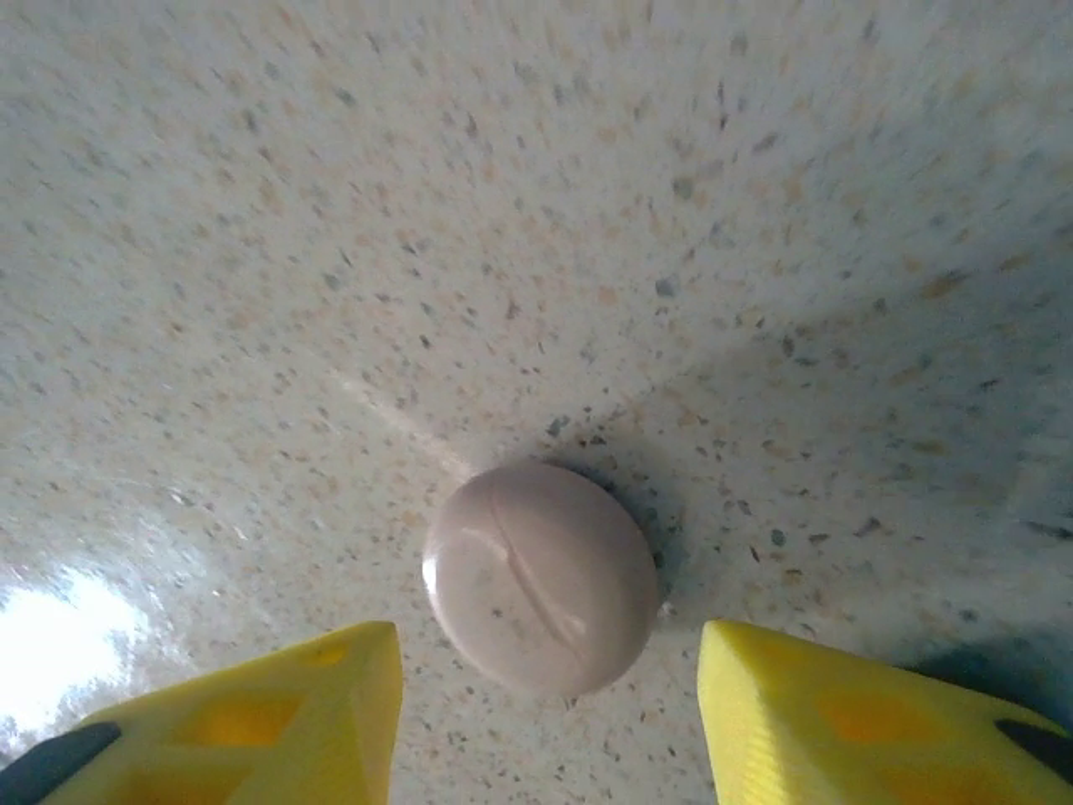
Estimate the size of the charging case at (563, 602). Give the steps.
Physical size: about 4.8 cm
Edge pixels: (454, 493), (629, 668)
Apparent size = sqrt((629 - 454)^2 + (668 - 493)^2) = 247 px
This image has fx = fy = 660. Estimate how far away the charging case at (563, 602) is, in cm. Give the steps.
Depth = focal length * physical size / apparent size = 660 * 4.8 / 247 = 12.8 cm
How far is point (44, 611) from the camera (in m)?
0.259
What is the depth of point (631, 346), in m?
0.124
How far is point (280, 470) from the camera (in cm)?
17.6
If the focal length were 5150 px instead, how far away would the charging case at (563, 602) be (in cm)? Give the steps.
Depth = focal length * physical size / apparent size = 5150 * 4.8 / 247 = 100.1 cm
